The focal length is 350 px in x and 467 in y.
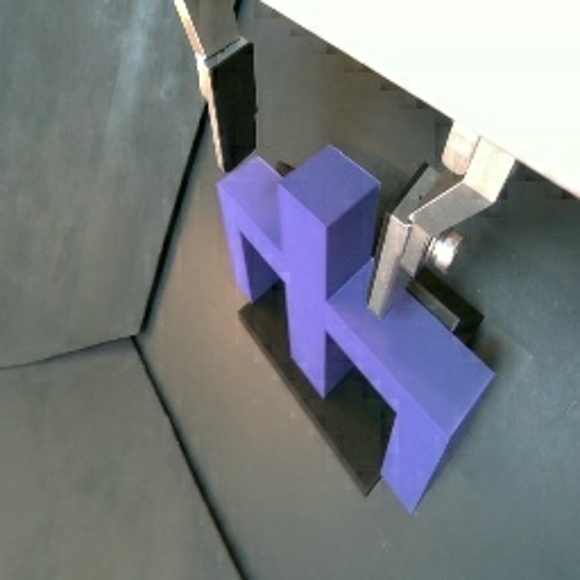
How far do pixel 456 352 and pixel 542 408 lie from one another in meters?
0.064

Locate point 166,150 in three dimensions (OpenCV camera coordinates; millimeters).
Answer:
(-111, -99, 334)

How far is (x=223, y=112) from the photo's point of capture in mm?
148

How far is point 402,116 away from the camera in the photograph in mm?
211

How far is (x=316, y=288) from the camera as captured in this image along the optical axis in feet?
0.519

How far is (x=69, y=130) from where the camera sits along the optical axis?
13.16 inches

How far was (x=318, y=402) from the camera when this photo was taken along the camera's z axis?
0.207m

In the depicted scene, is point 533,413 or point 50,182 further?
point 50,182

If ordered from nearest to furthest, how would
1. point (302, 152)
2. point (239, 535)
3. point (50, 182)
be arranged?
point (302, 152) < point (239, 535) < point (50, 182)

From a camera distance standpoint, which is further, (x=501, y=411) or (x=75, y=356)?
(x=75, y=356)

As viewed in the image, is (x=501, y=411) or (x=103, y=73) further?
(x=103, y=73)

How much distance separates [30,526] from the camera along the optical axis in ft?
1.064

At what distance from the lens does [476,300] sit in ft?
0.603

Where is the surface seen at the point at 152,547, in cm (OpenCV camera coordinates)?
(-11.3, 16.7, 30.3)

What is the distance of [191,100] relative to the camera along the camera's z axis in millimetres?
320

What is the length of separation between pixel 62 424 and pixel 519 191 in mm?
428

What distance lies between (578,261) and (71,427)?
43.1 cm

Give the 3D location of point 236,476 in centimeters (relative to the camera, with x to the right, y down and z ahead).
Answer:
(-4.0, 12.0, 30.0)

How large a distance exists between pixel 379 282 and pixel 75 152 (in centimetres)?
33.1

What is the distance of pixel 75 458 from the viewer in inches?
13.80

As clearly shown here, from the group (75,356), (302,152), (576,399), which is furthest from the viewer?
(75,356)

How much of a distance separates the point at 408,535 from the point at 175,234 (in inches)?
11.26

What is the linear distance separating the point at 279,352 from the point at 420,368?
10.5cm
